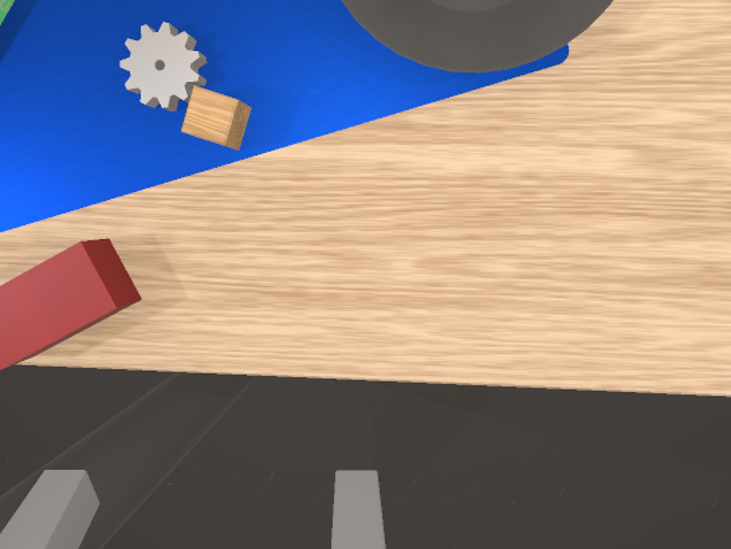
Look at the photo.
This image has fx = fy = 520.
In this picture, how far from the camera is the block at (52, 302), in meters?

approx. 0.330 metres

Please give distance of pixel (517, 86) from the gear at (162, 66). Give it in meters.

approx. 0.225 metres

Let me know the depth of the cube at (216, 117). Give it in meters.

approx. 0.308 metres

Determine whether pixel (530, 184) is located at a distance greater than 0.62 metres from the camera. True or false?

false

